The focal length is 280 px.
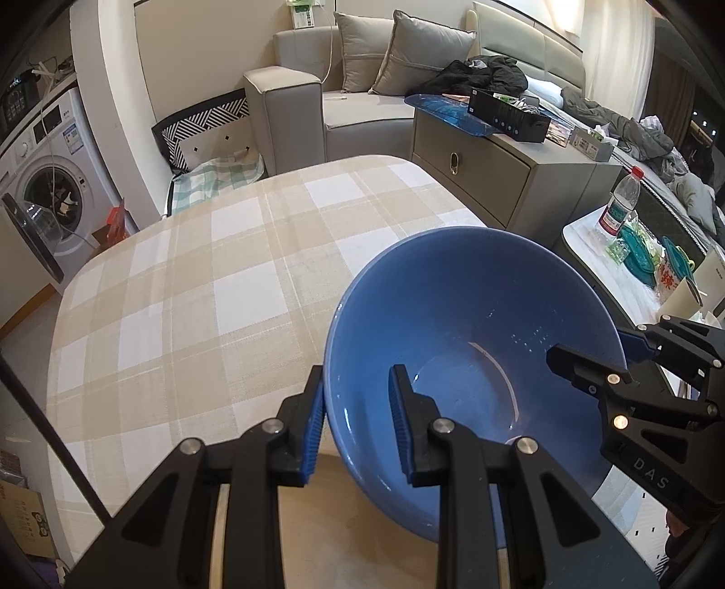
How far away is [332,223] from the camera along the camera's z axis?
1.131 feet

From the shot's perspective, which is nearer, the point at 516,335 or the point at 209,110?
the point at 516,335

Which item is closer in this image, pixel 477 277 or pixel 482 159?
pixel 477 277

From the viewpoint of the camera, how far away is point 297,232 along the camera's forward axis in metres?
0.336

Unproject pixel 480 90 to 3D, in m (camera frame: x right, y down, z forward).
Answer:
(0.303, -0.530, 0.499)

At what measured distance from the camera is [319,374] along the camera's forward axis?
0.112 m

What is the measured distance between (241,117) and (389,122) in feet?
2.958

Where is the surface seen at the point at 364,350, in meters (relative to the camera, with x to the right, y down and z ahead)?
(0.002, 0.025, 0.142)

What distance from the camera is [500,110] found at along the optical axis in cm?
45.6

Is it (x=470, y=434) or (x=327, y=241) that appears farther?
(x=327, y=241)

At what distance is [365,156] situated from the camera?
1.489 feet

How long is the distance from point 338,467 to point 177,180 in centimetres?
153.4

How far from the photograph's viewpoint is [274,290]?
0.932ft

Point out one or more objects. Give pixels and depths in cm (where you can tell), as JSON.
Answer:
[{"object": "grey sofa", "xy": [363, 104], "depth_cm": 92.5}, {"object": "water bottle", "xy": [621, 204]}, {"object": "table", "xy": [190, 290], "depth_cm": 28.3}, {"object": "blue sheet", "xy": [447, 112], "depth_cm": 54.3}]

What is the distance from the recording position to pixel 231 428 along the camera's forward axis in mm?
200

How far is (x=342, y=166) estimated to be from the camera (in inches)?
17.06

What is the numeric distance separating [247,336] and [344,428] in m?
0.183

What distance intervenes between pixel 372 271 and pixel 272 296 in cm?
16.7
